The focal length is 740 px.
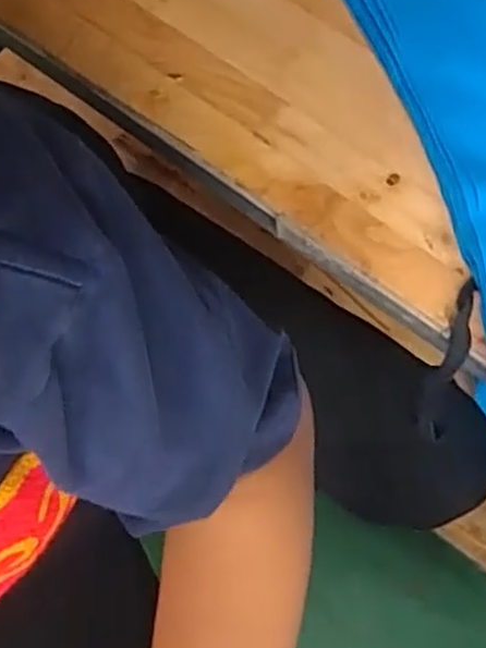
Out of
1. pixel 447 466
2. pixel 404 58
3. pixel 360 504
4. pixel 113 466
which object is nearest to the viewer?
pixel 113 466

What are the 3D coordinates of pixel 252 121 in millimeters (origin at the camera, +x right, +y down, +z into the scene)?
(6, -148, 526)

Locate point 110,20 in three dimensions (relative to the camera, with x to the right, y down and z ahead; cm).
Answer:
(-10.2, -23.4, 53.8)

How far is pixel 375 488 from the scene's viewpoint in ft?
2.16

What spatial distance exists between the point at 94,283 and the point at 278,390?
0.14 meters

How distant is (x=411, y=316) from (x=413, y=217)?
6.9 centimetres

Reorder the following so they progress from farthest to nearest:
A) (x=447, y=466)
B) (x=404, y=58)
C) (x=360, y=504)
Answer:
(x=360, y=504) → (x=447, y=466) → (x=404, y=58)

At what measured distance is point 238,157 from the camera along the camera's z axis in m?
0.52

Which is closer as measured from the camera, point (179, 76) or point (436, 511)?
point (179, 76)

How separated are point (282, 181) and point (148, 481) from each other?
0.28 m

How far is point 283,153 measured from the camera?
52.4 cm

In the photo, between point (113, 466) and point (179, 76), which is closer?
point (113, 466)

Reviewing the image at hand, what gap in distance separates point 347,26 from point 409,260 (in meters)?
0.19

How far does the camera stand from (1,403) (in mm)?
228

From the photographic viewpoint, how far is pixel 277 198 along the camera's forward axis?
0.52 m

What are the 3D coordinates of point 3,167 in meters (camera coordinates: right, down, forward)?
(-0.062, -0.041, 0.183)

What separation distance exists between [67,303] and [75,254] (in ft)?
0.05

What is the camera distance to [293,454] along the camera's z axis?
0.35 metres

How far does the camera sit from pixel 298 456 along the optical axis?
0.35 metres

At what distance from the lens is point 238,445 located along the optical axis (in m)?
0.31

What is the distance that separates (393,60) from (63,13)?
25.3cm

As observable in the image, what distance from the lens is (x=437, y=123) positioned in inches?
20.24

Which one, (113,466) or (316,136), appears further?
(316,136)
